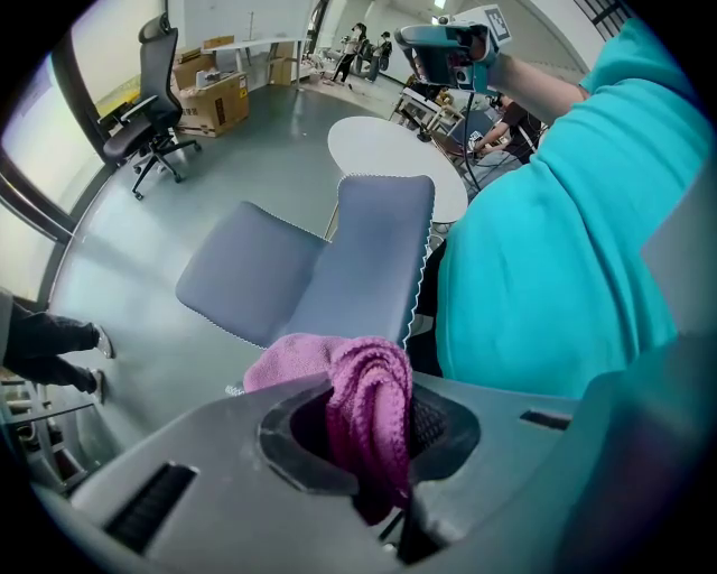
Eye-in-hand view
Along the depth axis, the point at [221, 159] lies beyond the point at [412, 155] by 17.6 inches.
The range offset of the point at [214, 355] beyond the point at [345, 145] is 9.5 inches.
The range from the camera to the point at [305, 200] is 42.3 inches.
Seen from the camera, the point at [347, 135] lies at a depth of 15.7 inches.
Measured in 3D, the distance from the point at [347, 135] to the point at [412, 155] is 8.9 inches.
In camera coordinates, the point at [261, 298] has a depth of 16.9 inches.
